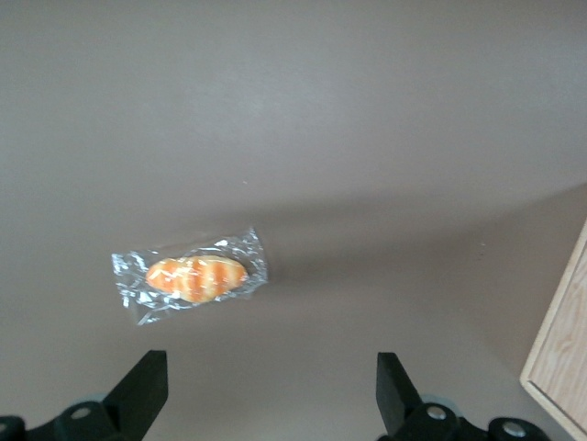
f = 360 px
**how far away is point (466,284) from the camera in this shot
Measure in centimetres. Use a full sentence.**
The depth of point (466,284) is 53.0 centimetres.

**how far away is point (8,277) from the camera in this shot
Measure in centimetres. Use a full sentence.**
The depth of point (8,277) is 48.8 centimetres.

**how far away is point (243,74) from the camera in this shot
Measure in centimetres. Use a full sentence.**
The depth of point (243,74) is 45.2 centimetres.

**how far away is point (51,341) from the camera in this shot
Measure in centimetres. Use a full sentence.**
The depth of point (51,341) is 51.0 centimetres.

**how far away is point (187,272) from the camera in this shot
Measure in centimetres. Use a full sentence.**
The depth of point (187,272) is 46.4 centimetres.

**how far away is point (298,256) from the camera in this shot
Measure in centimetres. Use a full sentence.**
The depth of point (298,256) is 50.6 centimetres.

